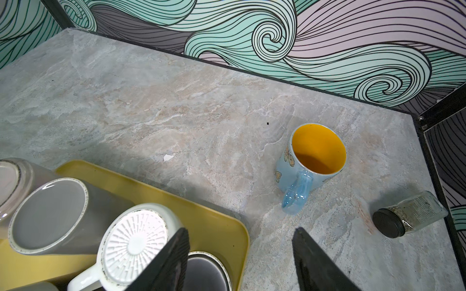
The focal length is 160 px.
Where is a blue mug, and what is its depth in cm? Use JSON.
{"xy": [314, 146], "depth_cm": 29.7}
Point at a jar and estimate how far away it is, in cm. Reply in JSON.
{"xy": [402, 218], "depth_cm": 26.9}
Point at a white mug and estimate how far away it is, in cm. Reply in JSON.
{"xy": [141, 230], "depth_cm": 19.9}
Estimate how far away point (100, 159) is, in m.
0.337
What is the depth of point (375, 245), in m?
0.286
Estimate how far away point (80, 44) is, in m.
0.522
